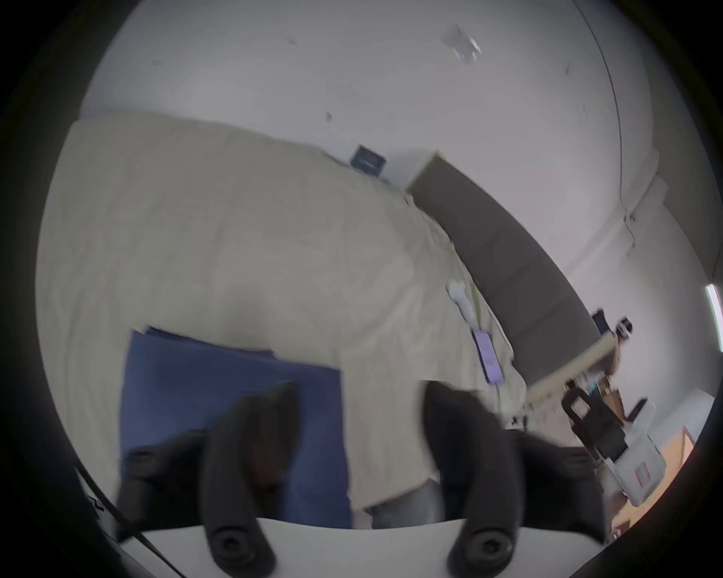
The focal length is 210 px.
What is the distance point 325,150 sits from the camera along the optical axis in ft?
3.039

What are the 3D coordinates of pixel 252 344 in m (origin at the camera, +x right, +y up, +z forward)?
(-0.139, -0.070, 0.241)

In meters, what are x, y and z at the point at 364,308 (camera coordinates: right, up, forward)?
(0.004, -0.036, 0.395)

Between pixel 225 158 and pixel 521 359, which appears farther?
pixel 521 359

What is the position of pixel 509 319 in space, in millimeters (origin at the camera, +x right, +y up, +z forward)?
(478, -97, 583)

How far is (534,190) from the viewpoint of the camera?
1.190 meters

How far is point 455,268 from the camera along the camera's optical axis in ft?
2.433

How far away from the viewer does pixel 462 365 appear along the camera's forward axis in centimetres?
44.9

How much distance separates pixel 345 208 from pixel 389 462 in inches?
24.83

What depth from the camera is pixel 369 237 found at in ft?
1.872

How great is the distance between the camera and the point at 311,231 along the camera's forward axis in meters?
0.451

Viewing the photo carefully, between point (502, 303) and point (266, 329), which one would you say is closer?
point (266, 329)

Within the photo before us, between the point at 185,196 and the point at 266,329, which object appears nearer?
the point at 266,329

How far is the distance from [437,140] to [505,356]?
1150mm

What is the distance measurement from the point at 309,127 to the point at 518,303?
1.146 metres

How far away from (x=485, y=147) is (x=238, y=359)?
157.9 centimetres

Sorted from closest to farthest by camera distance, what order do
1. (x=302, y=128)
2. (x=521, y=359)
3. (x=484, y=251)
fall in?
(x=521, y=359) → (x=484, y=251) → (x=302, y=128)

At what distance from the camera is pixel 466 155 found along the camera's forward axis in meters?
1.065

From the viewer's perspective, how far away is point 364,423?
254 mm

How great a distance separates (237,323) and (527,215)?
1.985m

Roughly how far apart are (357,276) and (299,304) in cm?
15.6

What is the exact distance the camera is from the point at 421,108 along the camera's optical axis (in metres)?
0.826

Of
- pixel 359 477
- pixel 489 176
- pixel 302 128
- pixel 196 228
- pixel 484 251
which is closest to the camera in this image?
pixel 359 477
